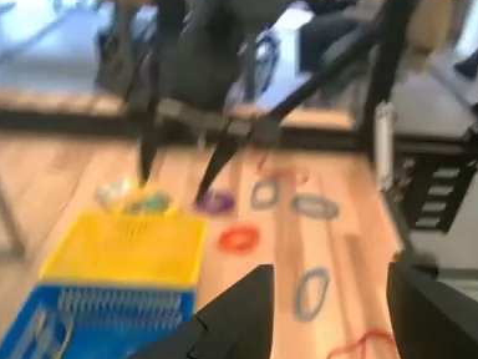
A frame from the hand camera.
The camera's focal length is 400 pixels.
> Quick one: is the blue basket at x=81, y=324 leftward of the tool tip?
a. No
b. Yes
b.
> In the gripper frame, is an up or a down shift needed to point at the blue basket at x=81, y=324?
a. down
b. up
a.
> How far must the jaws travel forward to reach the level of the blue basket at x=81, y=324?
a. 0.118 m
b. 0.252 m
b.
